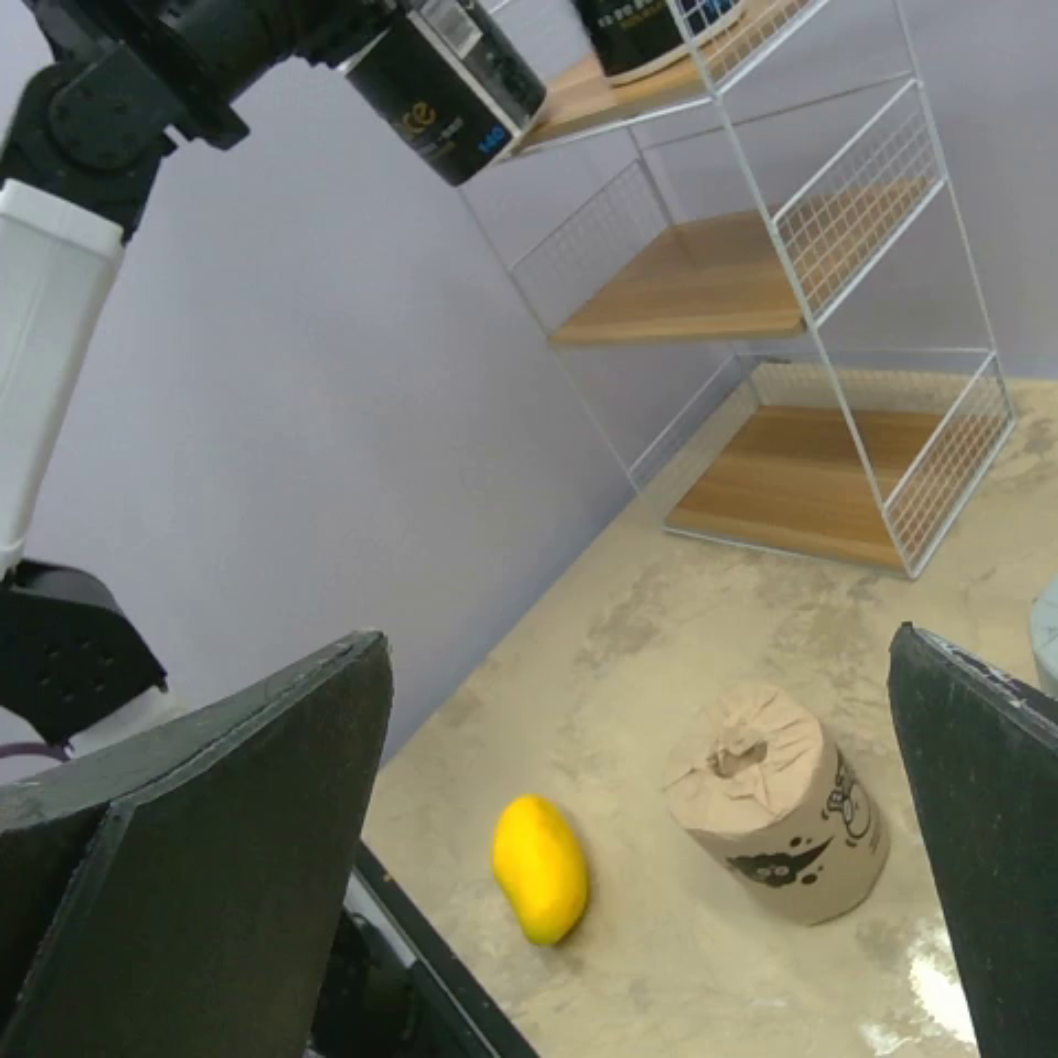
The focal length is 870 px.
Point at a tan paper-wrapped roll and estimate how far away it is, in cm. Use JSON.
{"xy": [765, 792], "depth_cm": 49.1}
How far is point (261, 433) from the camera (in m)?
0.76
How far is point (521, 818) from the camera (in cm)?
65.4
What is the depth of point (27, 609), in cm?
41.9
